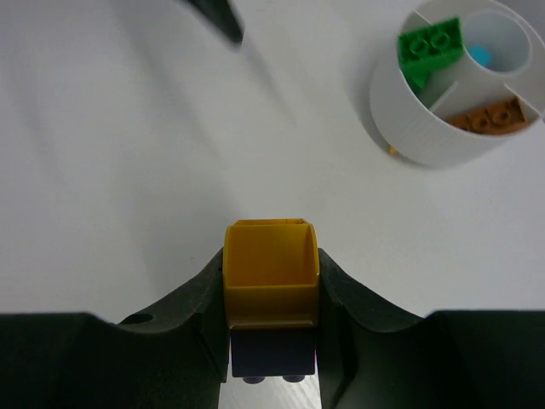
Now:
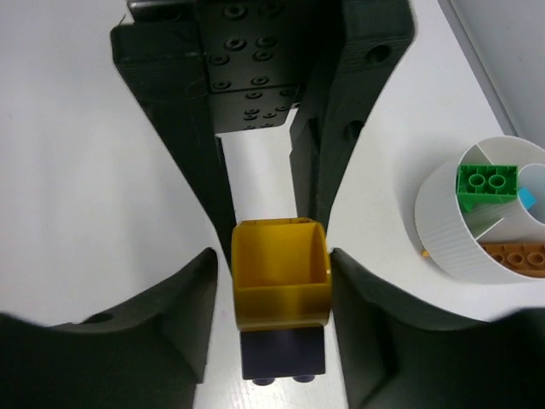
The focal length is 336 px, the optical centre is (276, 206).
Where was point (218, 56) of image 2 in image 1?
moved
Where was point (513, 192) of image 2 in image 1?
[459, 46]
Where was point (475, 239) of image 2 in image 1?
[434, 113]
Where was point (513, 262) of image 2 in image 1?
[479, 127]
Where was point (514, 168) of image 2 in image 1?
[456, 20]
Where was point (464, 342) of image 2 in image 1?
on the gripper
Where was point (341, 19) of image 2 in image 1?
moved
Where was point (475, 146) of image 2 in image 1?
[412, 12]
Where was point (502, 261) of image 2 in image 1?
[468, 130]
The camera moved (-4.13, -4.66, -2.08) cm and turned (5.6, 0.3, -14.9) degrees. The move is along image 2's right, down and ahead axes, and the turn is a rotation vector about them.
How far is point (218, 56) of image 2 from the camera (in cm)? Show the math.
Same point in image 1: it moved, so can't triangulate
Depth: about 11.0 cm
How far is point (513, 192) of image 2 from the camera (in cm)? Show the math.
Same point in image 1: (459, 46)
Lens distortion: small
Corrected for the turn = (459, 46) rotated by (-5.6, -0.3, 14.9) degrees = (480, 134)
Disparity in y = 134 - 192 = -58 px
Pixels from centre = 134 - 206 = -72 px
Depth = (focal length * move down - pixels from centre * move ahead) / disparity = (336 * (-4.66) - (-72) * (-2.08)) / (-58) = (-1565.76 - 149.76) / (-58) = -1715.52 / (-58) = 29.6 cm
